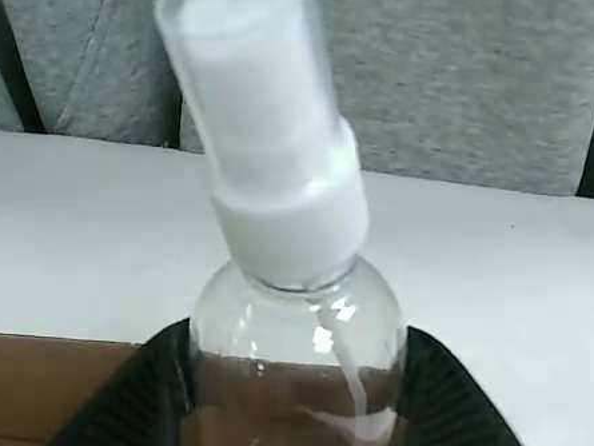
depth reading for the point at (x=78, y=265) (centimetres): 25.4
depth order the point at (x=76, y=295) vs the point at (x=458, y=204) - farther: point at (x=458, y=204)
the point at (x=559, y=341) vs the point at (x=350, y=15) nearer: point at (x=559, y=341)
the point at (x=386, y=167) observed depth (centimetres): 32.2
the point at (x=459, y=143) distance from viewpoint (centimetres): 30.8
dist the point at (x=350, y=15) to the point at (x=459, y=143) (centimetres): 8.5
